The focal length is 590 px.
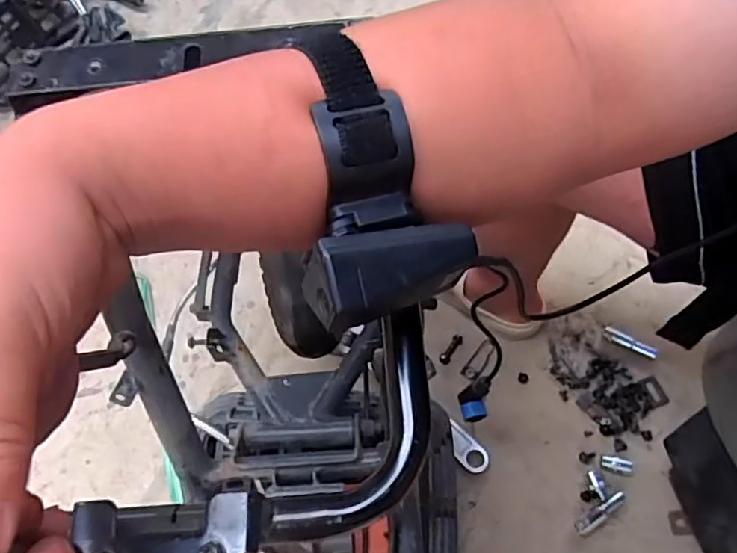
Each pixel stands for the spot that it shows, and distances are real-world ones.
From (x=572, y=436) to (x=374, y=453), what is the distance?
0.416m

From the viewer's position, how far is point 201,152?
21.2cm

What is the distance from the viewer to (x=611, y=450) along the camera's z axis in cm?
82.8

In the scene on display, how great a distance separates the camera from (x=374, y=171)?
0.757 feet

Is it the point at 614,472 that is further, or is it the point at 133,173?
the point at 614,472

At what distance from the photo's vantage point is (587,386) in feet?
2.860

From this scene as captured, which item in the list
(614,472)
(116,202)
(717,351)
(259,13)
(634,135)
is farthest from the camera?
(259,13)

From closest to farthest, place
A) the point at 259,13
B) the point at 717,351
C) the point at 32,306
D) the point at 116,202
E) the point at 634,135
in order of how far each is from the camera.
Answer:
the point at 32,306, the point at 116,202, the point at 634,135, the point at 717,351, the point at 259,13

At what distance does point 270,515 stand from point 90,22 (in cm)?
134.7

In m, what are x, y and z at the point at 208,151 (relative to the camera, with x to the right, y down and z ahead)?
(-0.057, -0.045, 0.213)

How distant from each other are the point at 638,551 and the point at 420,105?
75.2 centimetres

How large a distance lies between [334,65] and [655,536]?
784 millimetres

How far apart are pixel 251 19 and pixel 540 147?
1.220m

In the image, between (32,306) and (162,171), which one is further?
(162,171)

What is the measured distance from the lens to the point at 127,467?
0.866m

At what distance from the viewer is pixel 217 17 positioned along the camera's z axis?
1315 mm

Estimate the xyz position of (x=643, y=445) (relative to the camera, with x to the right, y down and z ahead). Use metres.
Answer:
(0.383, 0.234, 0.825)

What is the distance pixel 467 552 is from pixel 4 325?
0.766 m

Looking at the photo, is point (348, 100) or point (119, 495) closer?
point (348, 100)

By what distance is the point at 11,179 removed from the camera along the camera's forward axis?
17.4cm

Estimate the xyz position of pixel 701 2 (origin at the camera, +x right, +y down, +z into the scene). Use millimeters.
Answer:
(126, -103, 224)

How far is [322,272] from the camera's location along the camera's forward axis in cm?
22.6

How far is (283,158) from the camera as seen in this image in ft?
0.731
